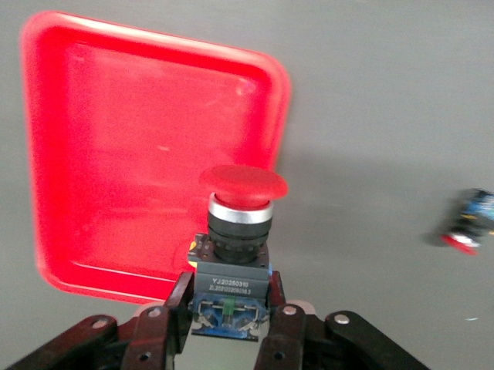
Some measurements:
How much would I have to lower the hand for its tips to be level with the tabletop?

8.4 inches

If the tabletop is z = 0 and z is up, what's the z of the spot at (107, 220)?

0.0 inches

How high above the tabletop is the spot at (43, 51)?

0.8 inches

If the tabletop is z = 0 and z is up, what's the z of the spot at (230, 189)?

9.0 inches

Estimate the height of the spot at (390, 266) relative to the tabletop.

0.0 inches

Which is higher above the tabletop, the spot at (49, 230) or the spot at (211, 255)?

the spot at (211, 255)

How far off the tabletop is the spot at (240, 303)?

9.3 inches

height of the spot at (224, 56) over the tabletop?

0.9 inches

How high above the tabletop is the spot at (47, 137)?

0.7 inches

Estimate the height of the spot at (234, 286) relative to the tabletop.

9.3 inches

